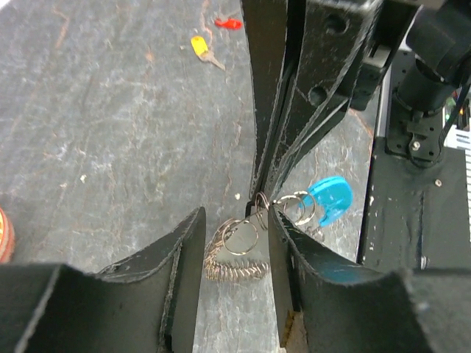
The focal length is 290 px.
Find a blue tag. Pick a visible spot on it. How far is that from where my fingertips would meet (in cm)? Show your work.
Where the fingertips would meet: pixel (236, 213), depth ≈ 14.9 cm
Blue tag: pixel (333, 194), depth ≈ 18.6 cm
Forward = object depth - fingertip depth = 18.6 - 14.9 = 3.7 cm
Right of the fingertips ≈ 6.2 cm
Down from the fingertips ≈ -0.7 cm
Total distance = √(forward² + right² + down²) = √(3.7² + 6.2² + (-0.7)²) = 7.3 cm
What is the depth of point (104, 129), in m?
0.41
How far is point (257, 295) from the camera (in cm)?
30.5
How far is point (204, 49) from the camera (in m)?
0.48
